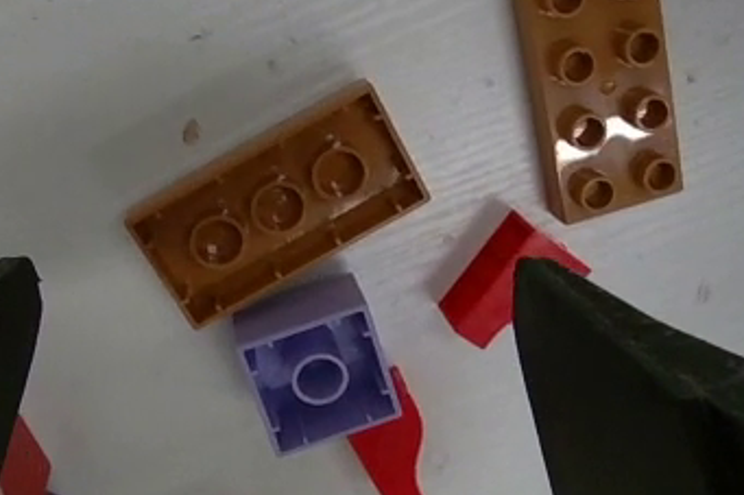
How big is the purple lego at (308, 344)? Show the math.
True span ~ 3.6 cm
Endpoints: (291, 291), (339, 436)
Span in the image = sqrt((339 - 291)**2 + (436 - 291)**2) = 153 px
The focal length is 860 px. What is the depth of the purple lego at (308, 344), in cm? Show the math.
Distance from the camera = focal length * true span / span in the image = 860 * 3.6 / 153 = 20.2 cm
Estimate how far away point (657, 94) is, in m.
0.20
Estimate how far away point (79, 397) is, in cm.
21.5
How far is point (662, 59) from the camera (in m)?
0.20
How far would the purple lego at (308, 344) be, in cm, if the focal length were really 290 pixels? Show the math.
Distance from the camera = focal length * true span / span in the image = 290 * 3.6 / 153 = 6.8 cm
